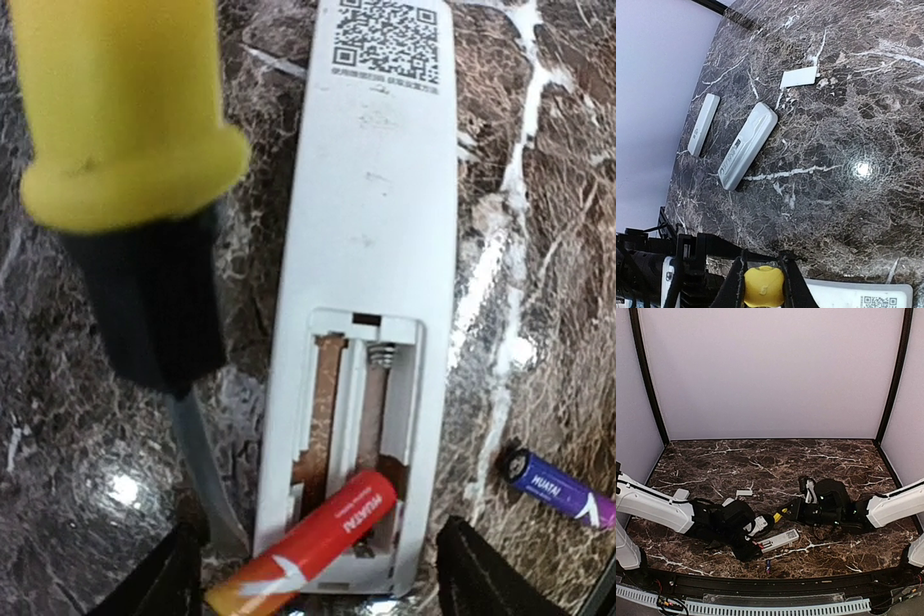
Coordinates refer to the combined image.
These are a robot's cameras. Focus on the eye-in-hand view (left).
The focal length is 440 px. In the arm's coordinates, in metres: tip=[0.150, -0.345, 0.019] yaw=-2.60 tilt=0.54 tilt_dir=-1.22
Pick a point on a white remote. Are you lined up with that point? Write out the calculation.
White remote: at (370, 244)
Spot straight below the gripper: (320, 543)
Gap right in the image ≈ 0.009 m
Gap up in the image ≈ 0.066 m
Image right, in the arm's axes = (cos(yaw), sin(yaw)) = (cos(-2.60), sin(-2.60)) = (-0.857, -0.516)
Image up, in the arm's axes = (-sin(yaw), cos(yaw)) = (0.516, -0.857)
Move = gap right × image right + gap up × image up = 0.009 × (-0.857, -0.516) + 0.066 × (0.516, -0.857) = (0.026, -0.061) m
Goal = tip + move = (0.150, -0.345) + (0.026, -0.061) = (0.176, -0.406) m
Length of the move = √(0.026² + (-0.061)²) = 0.066 m
Lined up (within 0.02 m)? 0.066 ≥ 0.02, so no
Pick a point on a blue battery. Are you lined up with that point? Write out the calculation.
Blue battery: at (558, 488)
Spot straight below the gripper: (320, 543)
Gap right in the image ≈ 0.063 m
Gap up in the image ≈ 0.006 m
Image right, in the arm's axes = (cos(yaw), sin(yaw)) = (cos(-2.60), sin(-2.60)) = (-0.857, -0.516)
Image up, in the arm's axes = (-sin(yaw), cos(yaw)) = (0.516, -0.857)
Move = gap right × image right + gap up × image up = 0.063 × (-0.857, -0.516) + 0.006 × (0.516, -0.857) = (-0.051, -0.038) m
Goal = tip + move = (0.150, -0.345) + (-0.051, -0.038) = (0.099, -0.383) m
Length of the move = √((-0.051)² + (-0.038)²) = 0.064 m
Lined up (within 0.02 m)? 0.064 ≥ 0.02, so no
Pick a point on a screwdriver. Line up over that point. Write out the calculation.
Screwdriver: at (122, 116)
Spot straight below the gripper: (320, 543)
Gap right in the image ≈ -0.022 m
Gap up in the image ≈ 0.060 m
Image right, in the arm's axes = (cos(yaw), sin(yaw)) = (cos(-2.60), sin(-2.60)) = (-0.857, -0.516)
Image up, in the arm's axes = (-sin(yaw), cos(yaw)) = (0.516, -0.857)
Move = gap right × image right + gap up × image up = -0.022 × (-0.857, -0.516) + 0.060 × (0.516, -0.857) = (0.050, -0.040) m
Goal = tip + move = (0.150, -0.345) + (0.050, -0.040) = (0.200, -0.385) m
Length of the move = √(0.050² + (-0.040)²) = 0.064 m
Already lined up (within 0.02 m)? 0.064 ≥ 0.02, so no
